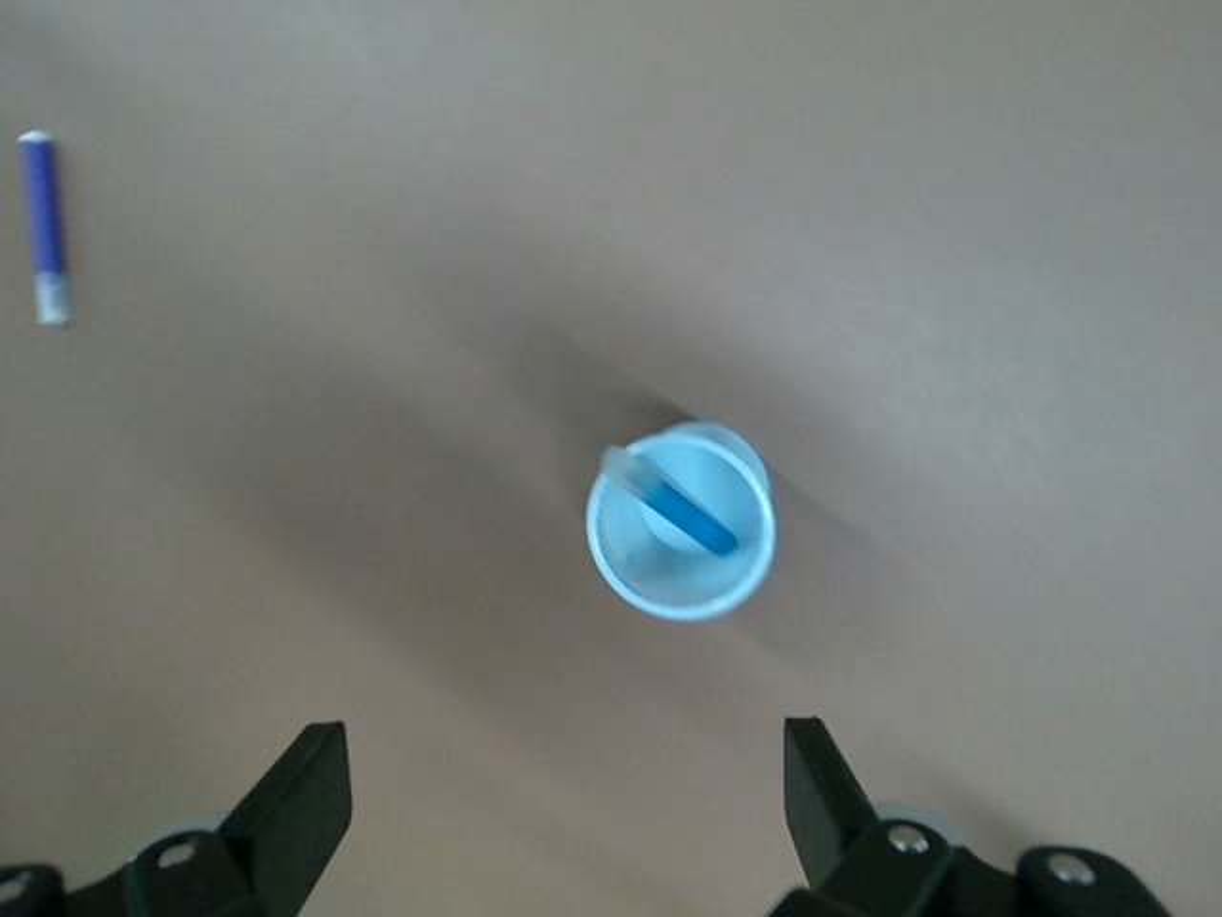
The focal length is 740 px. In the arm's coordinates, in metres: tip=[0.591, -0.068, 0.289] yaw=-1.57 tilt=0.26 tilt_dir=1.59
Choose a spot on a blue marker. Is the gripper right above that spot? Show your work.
Blue marker: at (684, 514)
Going straight down, the gripper lands at: (706, 523)
Offset right in the image ≈ -0.009 m
Offset up in the image ≈ 0.006 m
Image right, in the arm's axes = (cos(yaw), sin(yaw)) = (cos(-1.57), sin(-1.57)) = (0.001, -1.000)
Image up, in the arm's axes = (-sin(yaw), cos(yaw)) = (1.000, 0.001)
Move = offset right × image right + offset up × image up = -0.009 × (0.001, -1.000) + 0.006 × (1.000, 0.001) = (0.006, 0.009) m
New position = tip + move = (0.591, -0.068) + (0.006, 0.009) = (0.597, -0.059) m
Distance to move = √(0.006² + 0.009²) = 0.011 m
Lined up (within 0.02 m)? 0.011 < 0.02, so yes
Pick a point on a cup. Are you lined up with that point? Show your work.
Cup: at (631, 574)
Going straight down, the gripper lands at: (706, 523)
Offset right in the image ≈ -0.034 m
Offset up in the image ≈ -0.022 m
Image right, in the arm's axes = (cos(yaw), sin(yaw)) = (cos(-1.57), sin(-1.57)) = (0.001, -1.000)
Image up, in the arm's axes = (-sin(yaw), cos(yaw)) = (1.000, 0.001)
Move = offset right × image right + offset up × image up = -0.034 × (0.001, -1.000) + (-0.022) × (1.000, 0.001) = (-0.022, 0.034) m
New position = tip + move = (0.591, -0.068) + (-0.022, 0.034) = (0.569, -0.034) m
Distance to move = √((-0.022)² + 0.034²) = 0.040 m
Lined up (within 0.02 m)? 0.040 ≥ 0.02, so no
